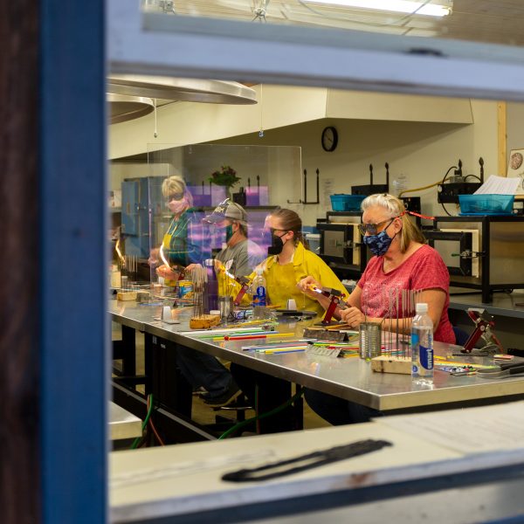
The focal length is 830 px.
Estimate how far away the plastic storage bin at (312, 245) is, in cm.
759.0
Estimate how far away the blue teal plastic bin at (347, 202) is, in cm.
723.8
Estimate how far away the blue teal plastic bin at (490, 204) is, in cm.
537.9
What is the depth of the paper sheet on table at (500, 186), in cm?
548.8
